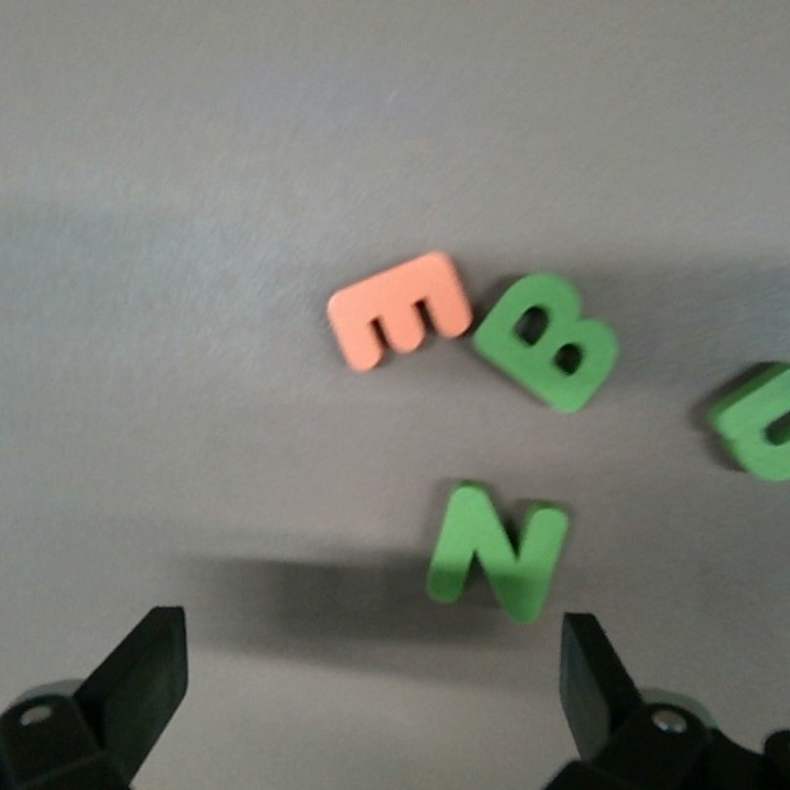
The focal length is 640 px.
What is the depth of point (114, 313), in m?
0.166
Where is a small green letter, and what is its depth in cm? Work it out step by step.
Pixel: (473, 530)
Endpoints: (440, 538), (553, 569)
Apparent size = √((553 - 440)² + (569 - 538)²) = 117 px
Actual size ≈ 2.9 cm
Depth = focal length · actual size / apparent size = 640 · 2.9 / 117 = 15.9 cm
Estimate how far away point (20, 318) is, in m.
0.169
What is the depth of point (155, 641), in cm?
13.3
